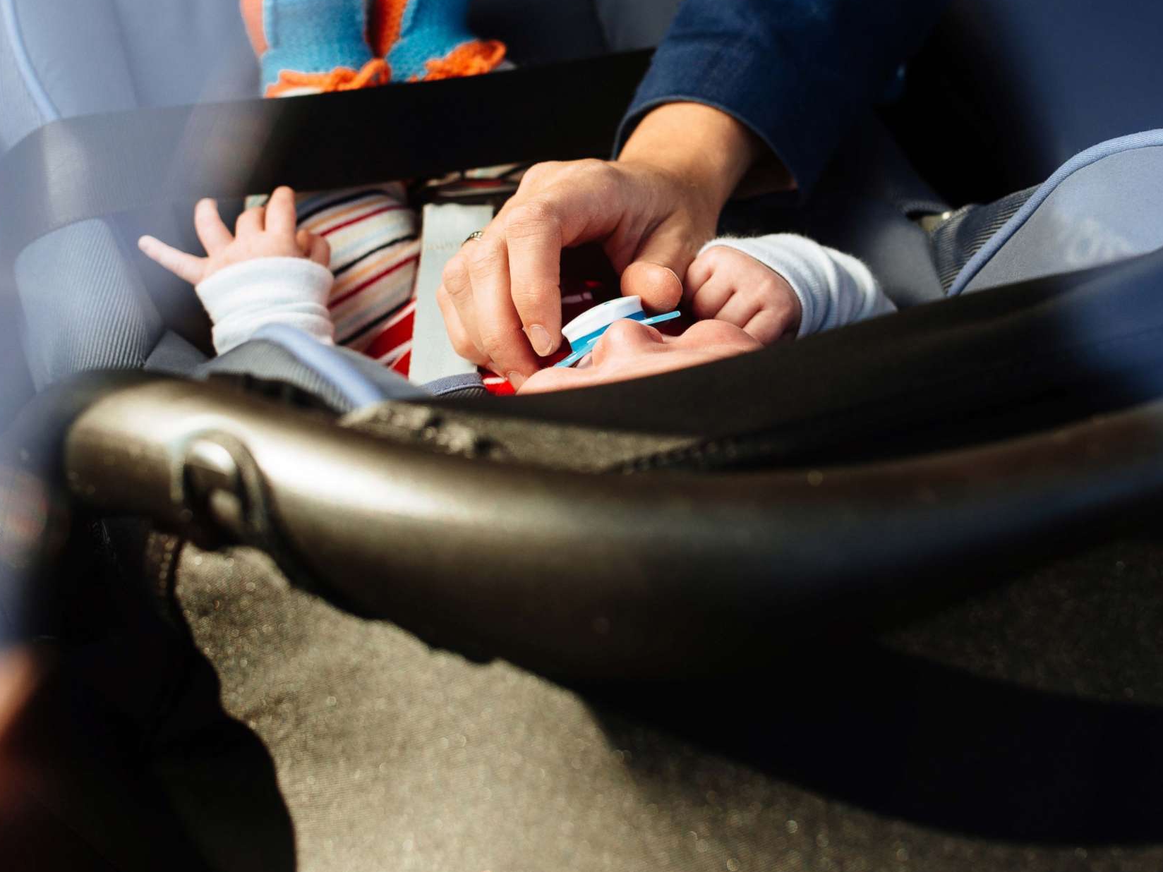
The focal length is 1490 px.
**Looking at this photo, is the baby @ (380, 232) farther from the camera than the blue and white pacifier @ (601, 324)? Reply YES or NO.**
YES

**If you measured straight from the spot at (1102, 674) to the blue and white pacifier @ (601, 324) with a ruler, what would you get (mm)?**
approx 193 mm

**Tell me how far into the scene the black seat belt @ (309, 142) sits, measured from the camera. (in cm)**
I'd estimate 55.1 cm.

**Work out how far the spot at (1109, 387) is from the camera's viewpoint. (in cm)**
I'd say 30.2 cm.

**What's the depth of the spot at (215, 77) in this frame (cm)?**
Somewhere near 69.4 cm.

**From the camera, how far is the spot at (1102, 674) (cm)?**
Close to 31.4 cm.

